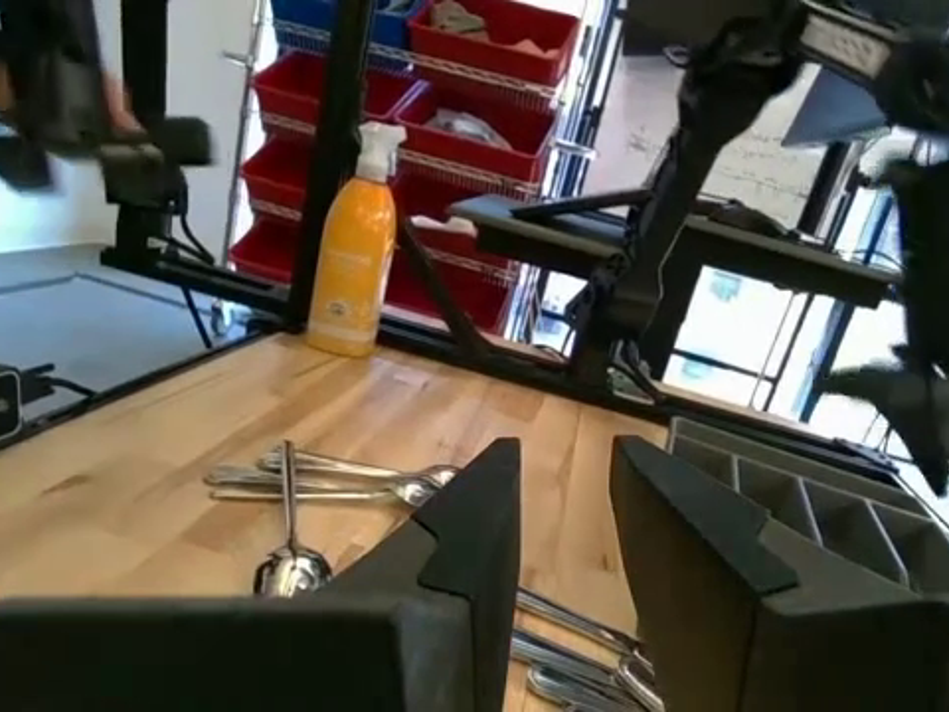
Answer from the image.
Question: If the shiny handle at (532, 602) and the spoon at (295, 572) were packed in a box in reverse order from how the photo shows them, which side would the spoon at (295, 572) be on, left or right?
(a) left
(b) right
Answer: b

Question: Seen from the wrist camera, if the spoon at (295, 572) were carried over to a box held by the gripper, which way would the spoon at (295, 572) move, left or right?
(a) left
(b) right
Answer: b

